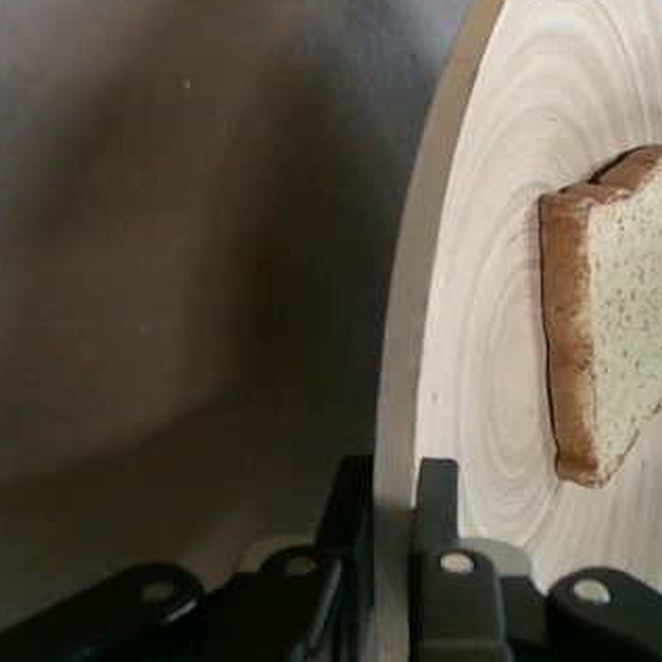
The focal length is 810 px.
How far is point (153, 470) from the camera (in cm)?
17.9
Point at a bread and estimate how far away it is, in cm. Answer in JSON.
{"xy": [637, 241], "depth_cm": 28.1}
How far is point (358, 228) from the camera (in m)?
0.267
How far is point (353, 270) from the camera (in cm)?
26.4
